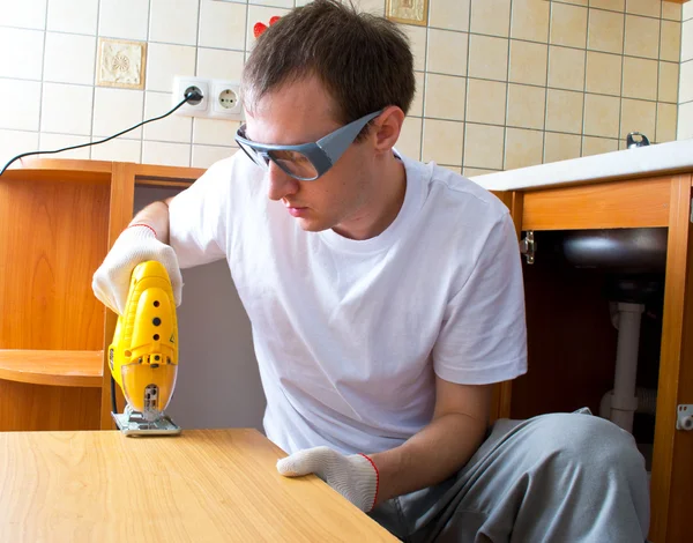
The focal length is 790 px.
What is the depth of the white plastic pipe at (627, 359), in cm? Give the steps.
Endpoints: (630, 303), (621, 427)
Real span ≈ 28.7 cm
Span in the image = √((630 - 621)² + (427 - 303)²) = 124 px
Depth = focal length × real span / span in the image = 790 × 28.7 / 124 = 182.8 cm
